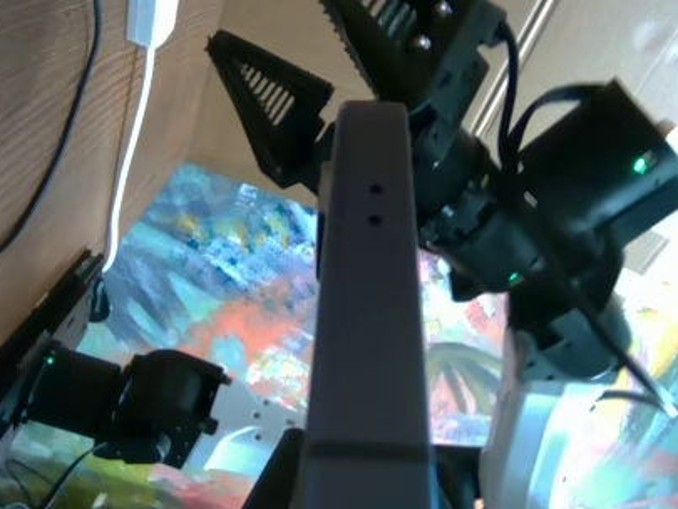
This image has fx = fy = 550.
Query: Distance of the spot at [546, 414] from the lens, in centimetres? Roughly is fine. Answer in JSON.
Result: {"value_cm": 38}
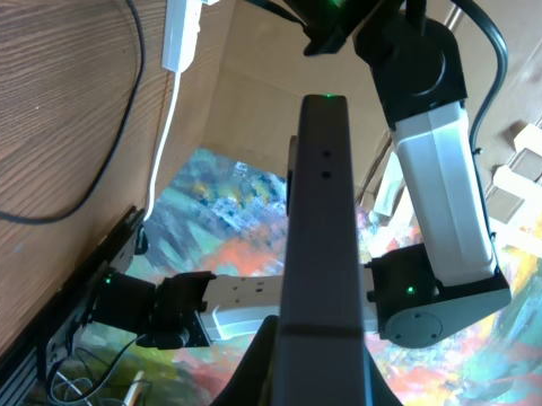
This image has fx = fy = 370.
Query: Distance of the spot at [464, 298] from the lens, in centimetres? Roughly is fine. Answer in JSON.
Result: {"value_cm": 33}
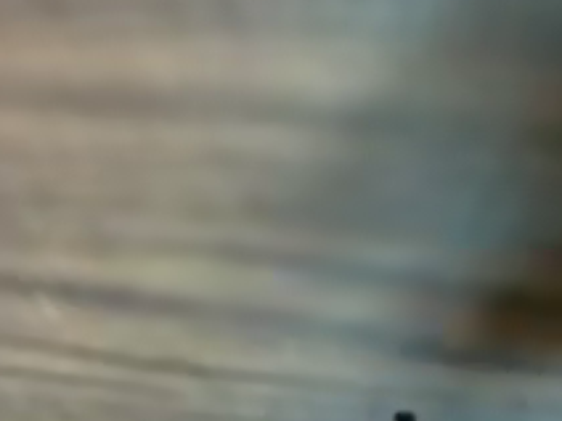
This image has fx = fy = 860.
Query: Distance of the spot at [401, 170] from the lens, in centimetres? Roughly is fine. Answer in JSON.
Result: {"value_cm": 12}
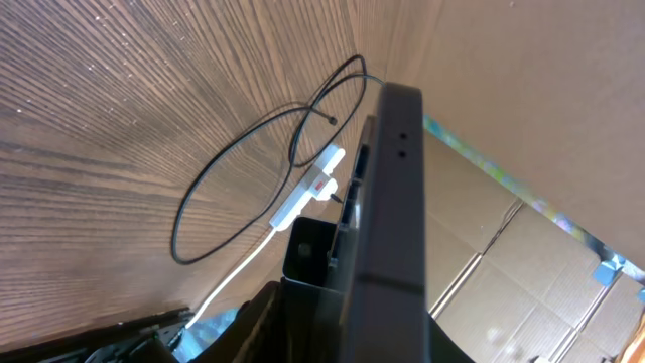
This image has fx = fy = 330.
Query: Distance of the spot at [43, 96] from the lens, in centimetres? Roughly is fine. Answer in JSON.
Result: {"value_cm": 18}
